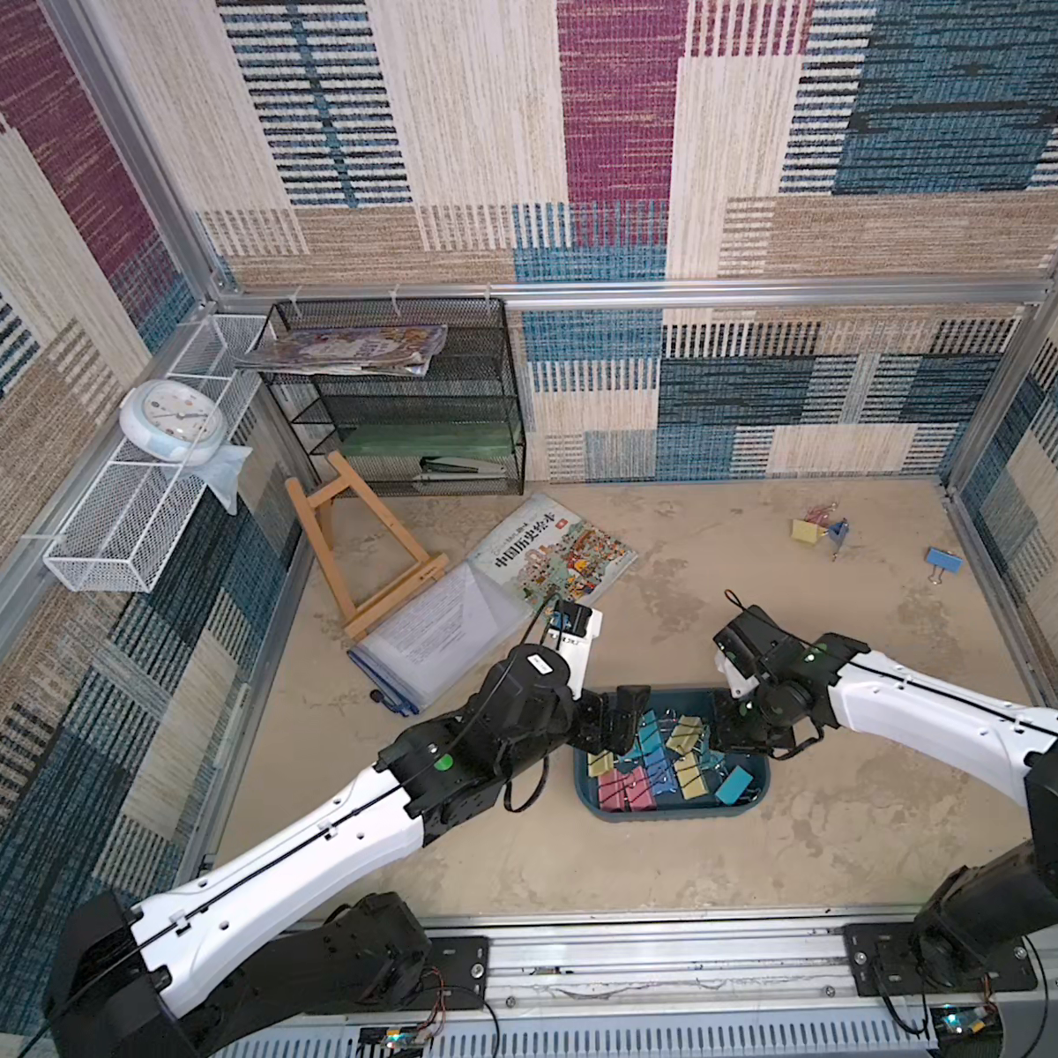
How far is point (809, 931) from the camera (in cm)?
78.6
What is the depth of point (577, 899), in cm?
80.1
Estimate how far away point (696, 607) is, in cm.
106.5
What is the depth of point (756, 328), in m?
1.030
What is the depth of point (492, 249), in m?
0.914
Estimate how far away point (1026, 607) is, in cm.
107.0
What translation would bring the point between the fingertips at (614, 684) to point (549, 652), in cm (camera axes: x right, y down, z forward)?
-5.7, -6.2, -16.8
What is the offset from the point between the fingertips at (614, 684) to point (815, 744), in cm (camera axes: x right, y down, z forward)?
21.0, 4.9, -6.3
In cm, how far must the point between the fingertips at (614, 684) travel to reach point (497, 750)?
22.9
